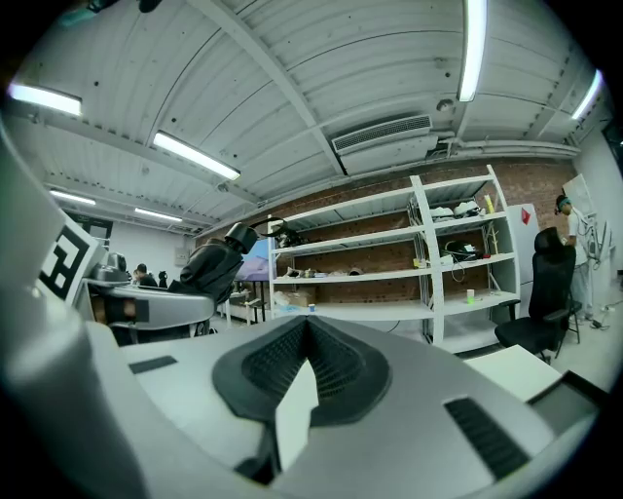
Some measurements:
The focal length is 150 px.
how far away is the surface at (239, 172) from the surface at (255, 304)
Use m. Reply in plain English. -> 2.04 meters
Can you estimate how far the surface at (330, 169) is from the surface at (267, 316)? Use m. Reply in plain English. -> The distance is about 2.95 meters.
Kindly provide the distance between the surface at (338, 198) and the surface at (399, 256). Use m. Reply in plain English. -> About 1.29 meters apart.
Relative to the camera, is the surface at (399, 256) nearer than the surface at (330, 169)? Answer yes or no. -> Yes.
Out of the surface at (338, 198) and the surface at (239, 172), which one is the farther away? Reply in plain English. -> Looks like the surface at (338, 198).
